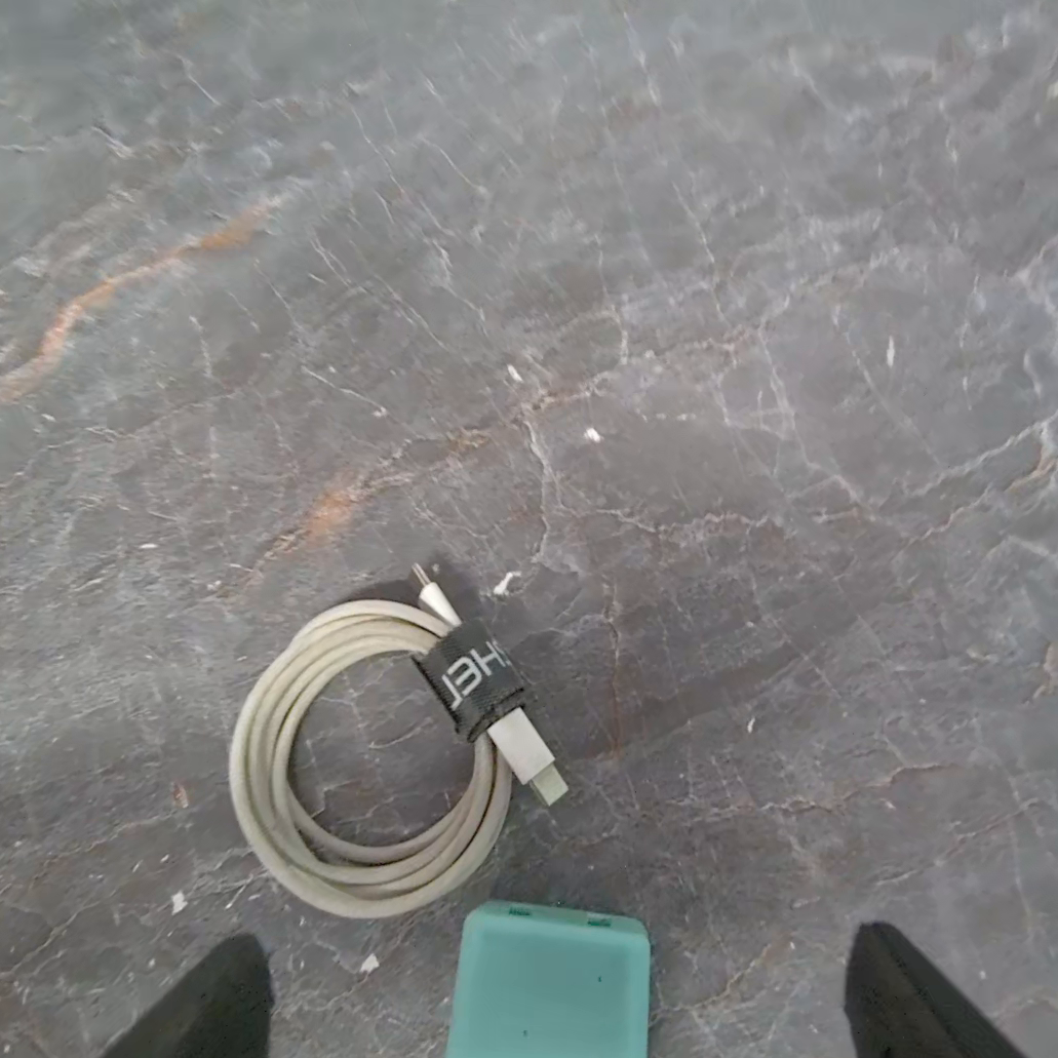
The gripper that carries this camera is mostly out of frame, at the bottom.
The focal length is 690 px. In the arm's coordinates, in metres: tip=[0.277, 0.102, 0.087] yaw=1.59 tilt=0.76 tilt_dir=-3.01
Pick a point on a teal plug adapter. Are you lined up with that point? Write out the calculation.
Teal plug adapter: at (546, 1050)
Where the gripper would land, going straight down: (580, 931)
Gap right in the image ≈ -0.007 m
Gap up in the image ≈ -0.021 m
Image right, in the arm's axes = (cos(yaw), sin(yaw)) = (cos(1.59), sin(1.59)) = (-0.019, 1.000)
Image up, in the arm's axes = (-sin(yaw), cos(yaw)) = (-1.000, -0.019)
Move = gap right * image right + gap up * image up = -0.007 * (-0.019, 1.000) + (-0.021) * (-1.000, -0.019) = (0.021, -0.007) m
New position = tip + move = (0.277, 0.102) + (0.021, -0.007) = (0.298, 0.095) m
Distance to move = sqrt(0.021^2 + (-0.007)^2) = 0.022 m
Lined up (within 0.02 m)? 0.022 >= 0.02, so no
